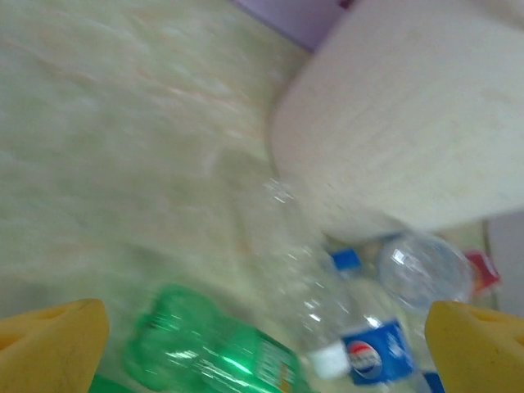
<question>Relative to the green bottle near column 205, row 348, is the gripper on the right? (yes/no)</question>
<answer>yes</answer>
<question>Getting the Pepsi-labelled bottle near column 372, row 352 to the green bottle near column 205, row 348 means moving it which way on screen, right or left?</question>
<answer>left</answer>
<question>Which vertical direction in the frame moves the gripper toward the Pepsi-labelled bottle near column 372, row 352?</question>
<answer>down</answer>
